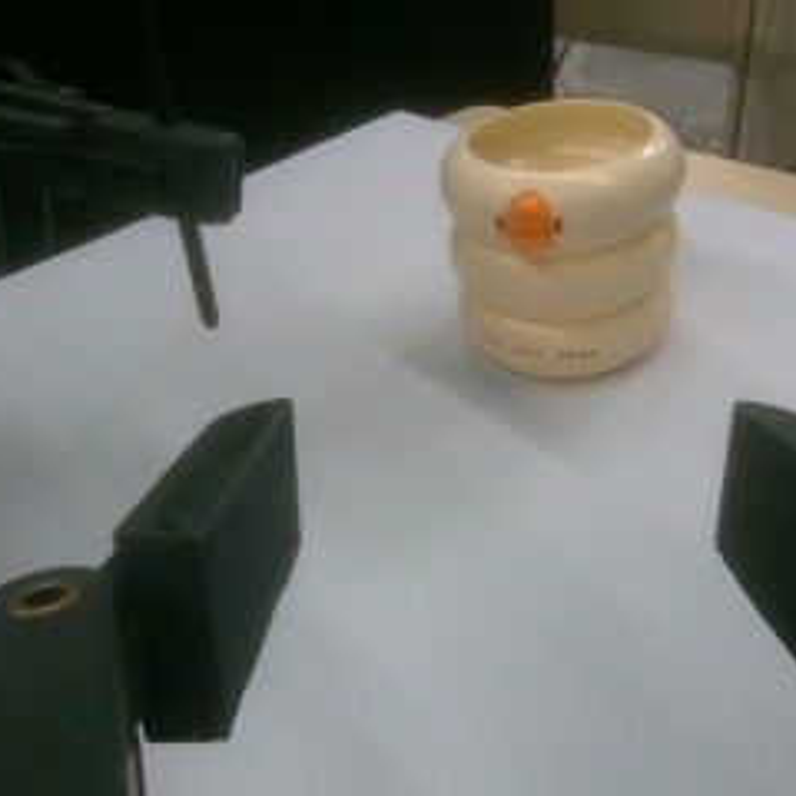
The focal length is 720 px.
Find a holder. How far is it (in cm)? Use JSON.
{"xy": [562, 240], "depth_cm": 27.7}
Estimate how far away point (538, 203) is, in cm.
26.9
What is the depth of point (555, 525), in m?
0.269
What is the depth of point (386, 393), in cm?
34.0
